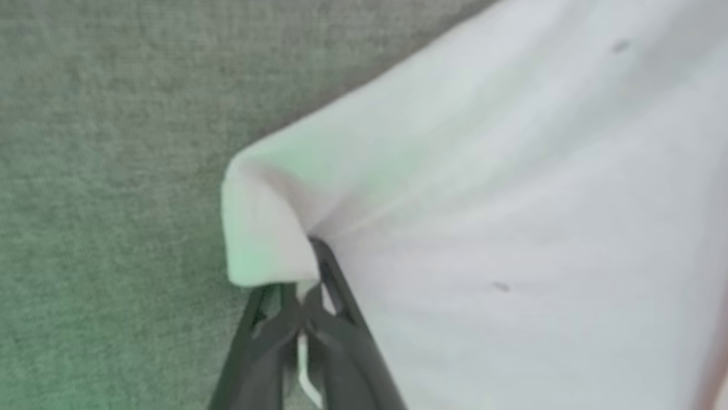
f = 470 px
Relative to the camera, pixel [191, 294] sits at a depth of 8.6 cm.
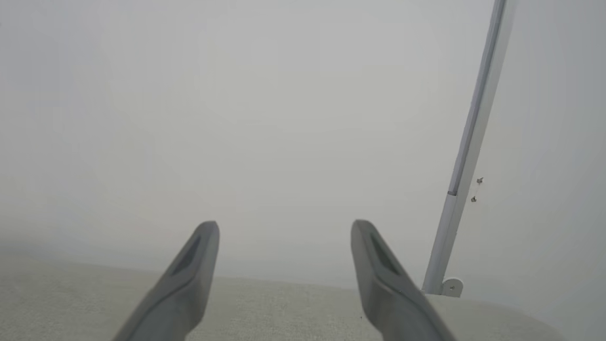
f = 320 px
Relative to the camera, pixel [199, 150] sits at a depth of 54.0 cm.
